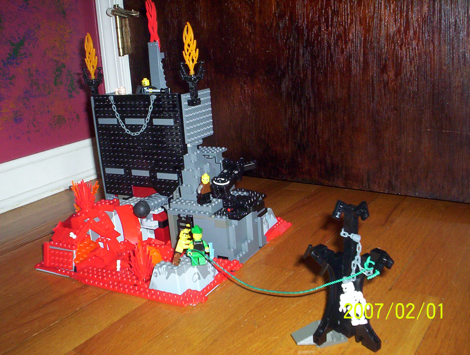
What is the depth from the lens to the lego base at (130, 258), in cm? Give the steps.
Edge pixels: (52, 234), (227, 277)
Real span parallel to the image plane ≈ 25.1 cm
Span in pixels = √((227 − 52)² + (277 − 234)²) = 180 px
Focal length ≈ 520 px
Distance = focal length × real span ÷ span in pixels = 520 × 25.1 ÷ 180 = 72.5 cm
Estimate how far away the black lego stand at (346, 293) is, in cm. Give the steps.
Edge pixels: (339, 200), (322, 344)
Real span parallel to the image plane ≈ 12.9 cm
Span in pixels = √((339 − 322)² + (344 − 200)²) = 145 px
Distance = focal length × real span ÷ span in pixels = 520 × 12.9 ÷ 145 = 46.3 cm
